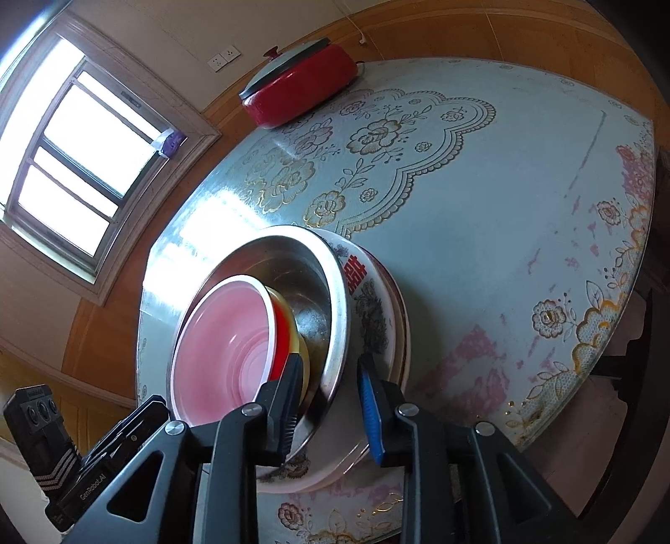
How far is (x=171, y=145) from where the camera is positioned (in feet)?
3.354

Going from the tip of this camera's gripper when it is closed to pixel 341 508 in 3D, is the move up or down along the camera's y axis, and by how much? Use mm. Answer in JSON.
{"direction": "down", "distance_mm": 120}

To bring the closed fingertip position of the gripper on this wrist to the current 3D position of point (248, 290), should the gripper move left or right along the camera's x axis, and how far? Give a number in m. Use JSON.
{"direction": "left", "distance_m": 0.056}

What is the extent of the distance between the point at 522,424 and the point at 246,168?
64.9 cm

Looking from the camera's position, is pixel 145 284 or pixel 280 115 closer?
pixel 280 115

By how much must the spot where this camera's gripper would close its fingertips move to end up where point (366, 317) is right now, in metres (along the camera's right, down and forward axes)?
(0.019, -0.022, 0.014)

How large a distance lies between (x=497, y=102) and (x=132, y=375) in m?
2.746

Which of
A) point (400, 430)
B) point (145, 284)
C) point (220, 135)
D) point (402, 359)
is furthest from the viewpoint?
point (220, 135)

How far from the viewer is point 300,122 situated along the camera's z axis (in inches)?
19.94

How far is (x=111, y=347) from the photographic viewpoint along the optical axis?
150.1cm

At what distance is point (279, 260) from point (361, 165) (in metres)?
0.187

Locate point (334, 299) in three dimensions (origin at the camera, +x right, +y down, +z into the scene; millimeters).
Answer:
(2, 3, 124)

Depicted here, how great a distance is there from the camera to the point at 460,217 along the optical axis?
190 millimetres

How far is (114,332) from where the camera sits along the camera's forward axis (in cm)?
145.3

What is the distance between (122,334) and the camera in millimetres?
1503

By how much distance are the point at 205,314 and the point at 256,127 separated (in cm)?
141.5

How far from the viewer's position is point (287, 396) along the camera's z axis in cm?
8.9

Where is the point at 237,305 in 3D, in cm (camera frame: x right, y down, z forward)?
(-6.9, 1.0, 18.3)

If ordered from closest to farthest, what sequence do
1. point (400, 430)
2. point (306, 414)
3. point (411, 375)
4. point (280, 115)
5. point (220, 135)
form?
point (400, 430)
point (306, 414)
point (411, 375)
point (280, 115)
point (220, 135)

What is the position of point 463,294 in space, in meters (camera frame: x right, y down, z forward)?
(0.095, 0.002, 0.165)

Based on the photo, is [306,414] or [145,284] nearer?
[306,414]

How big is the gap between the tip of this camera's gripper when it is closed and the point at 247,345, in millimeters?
91

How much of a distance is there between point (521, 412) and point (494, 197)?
17.1 centimetres

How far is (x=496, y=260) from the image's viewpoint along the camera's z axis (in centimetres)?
15.9

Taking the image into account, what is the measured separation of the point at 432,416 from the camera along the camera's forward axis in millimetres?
72

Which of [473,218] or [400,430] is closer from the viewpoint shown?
[400,430]

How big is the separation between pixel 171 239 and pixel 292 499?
73.0 cm
